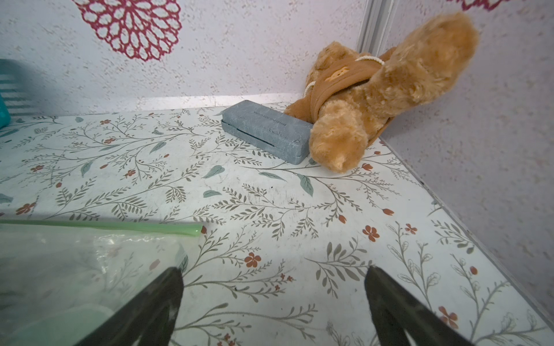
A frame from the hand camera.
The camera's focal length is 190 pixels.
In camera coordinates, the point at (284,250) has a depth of 7.7 in.
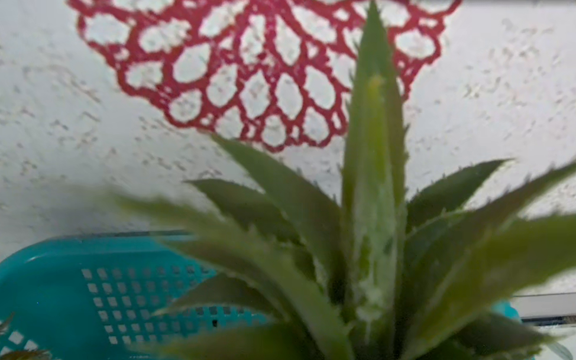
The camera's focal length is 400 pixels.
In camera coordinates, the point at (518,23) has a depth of 7.8 in.
